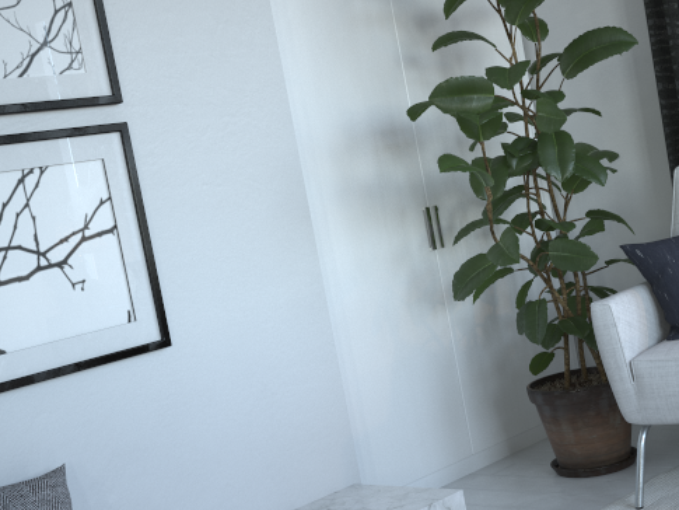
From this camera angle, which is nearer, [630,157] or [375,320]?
[375,320]

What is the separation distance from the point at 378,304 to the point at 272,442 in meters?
0.61

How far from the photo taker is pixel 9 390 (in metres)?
2.64

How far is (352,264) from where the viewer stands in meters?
3.49

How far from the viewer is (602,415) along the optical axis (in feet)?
11.2

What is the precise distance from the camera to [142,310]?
9.42 feet

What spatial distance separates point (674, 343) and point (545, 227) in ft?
1.92

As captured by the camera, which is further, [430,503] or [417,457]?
[417,457]

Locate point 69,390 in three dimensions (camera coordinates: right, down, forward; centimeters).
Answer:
(-58, 29, 275)

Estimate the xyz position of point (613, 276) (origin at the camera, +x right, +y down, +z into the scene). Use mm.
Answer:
(897, 71, 3998)

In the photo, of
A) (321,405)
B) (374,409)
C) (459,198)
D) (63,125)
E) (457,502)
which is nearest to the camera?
(63,125)

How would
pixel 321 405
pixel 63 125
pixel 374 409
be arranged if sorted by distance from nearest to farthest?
pixel 63 125 < pixel 321 405 < pixel 374 409

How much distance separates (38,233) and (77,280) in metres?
0.14

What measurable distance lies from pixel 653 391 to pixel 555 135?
754 mm

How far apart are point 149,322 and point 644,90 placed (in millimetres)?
1783

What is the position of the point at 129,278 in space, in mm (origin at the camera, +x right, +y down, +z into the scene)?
(-470, 52, 2857)

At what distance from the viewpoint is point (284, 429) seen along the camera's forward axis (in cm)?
314

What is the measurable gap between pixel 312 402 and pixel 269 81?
0.83 meters

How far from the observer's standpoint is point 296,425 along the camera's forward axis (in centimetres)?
317

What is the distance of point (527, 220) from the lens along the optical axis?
3.69 meters

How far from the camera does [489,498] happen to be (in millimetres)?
3444

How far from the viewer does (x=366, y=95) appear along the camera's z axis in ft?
11.7

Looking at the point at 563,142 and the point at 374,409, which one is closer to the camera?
the point at 563,142
